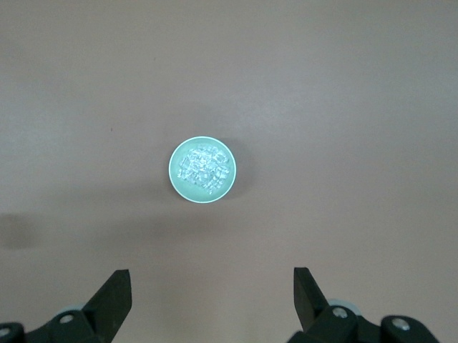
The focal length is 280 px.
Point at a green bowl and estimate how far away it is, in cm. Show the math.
Location: (191, 192)
Opposite edges: (202, 136), (202, 203)
Size in the image = 203 - 136 = 67 px
True size ≈ 13.6 cm
Depth = focal length · true size / size in the image = 280 · 13.6 / 67 = 56.8 cm
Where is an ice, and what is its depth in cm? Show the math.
Location: (204, 167)
Opposite edges: (185, 156), (227, 178)
Size in the image = √((227 - 185)² + (178 - 156)²) = 47 px
True size ≈ 9.8 cm
Depth = focal length · true size / size in the image = 280 · 9.8 / 47 = 58.4 cm
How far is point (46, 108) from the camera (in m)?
0.59
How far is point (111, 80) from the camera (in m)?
0.58
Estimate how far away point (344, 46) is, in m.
0.58
